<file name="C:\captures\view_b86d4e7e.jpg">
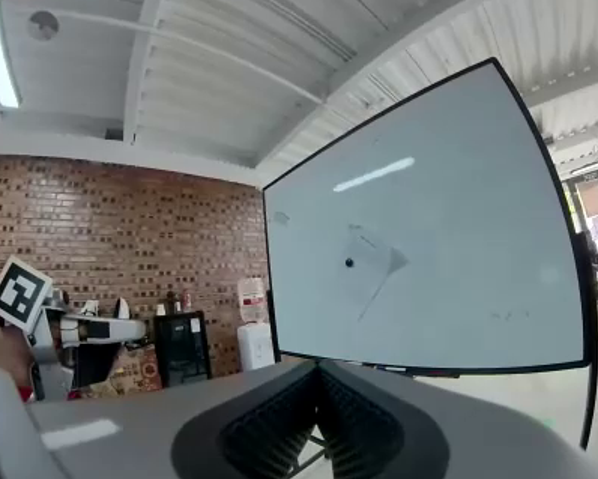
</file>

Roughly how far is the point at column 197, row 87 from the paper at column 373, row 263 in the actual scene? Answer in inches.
74.4 in

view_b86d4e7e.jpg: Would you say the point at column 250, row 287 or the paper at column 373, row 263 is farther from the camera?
the point at column 250, row 287

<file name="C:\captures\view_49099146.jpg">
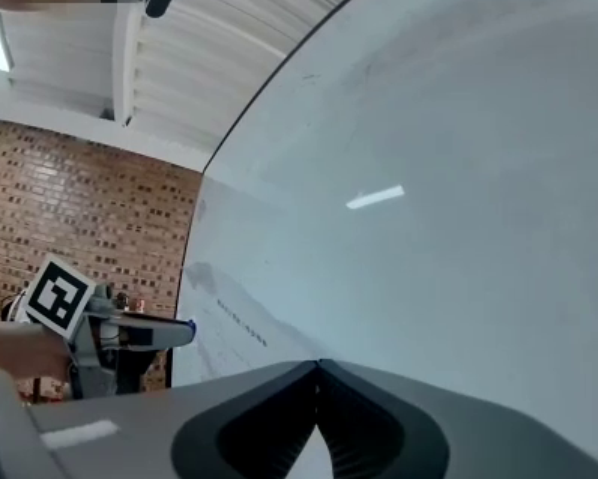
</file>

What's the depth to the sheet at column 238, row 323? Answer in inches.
10.5 in

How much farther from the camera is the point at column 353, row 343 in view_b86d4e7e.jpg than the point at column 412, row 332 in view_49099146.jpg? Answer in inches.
25.2 in

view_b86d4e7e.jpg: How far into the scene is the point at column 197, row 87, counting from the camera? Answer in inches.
62.2 in

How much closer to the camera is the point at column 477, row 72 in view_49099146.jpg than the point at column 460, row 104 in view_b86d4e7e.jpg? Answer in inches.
16.4 in

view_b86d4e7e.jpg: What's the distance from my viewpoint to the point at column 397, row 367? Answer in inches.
24.1 in

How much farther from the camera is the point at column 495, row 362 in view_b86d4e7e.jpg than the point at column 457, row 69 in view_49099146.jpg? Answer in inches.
12.0 in

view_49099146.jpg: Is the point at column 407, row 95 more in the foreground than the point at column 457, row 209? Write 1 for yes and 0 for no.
0

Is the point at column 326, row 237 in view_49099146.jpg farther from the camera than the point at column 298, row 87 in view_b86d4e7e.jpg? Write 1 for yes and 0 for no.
0

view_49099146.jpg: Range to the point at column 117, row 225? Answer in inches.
60.8 in

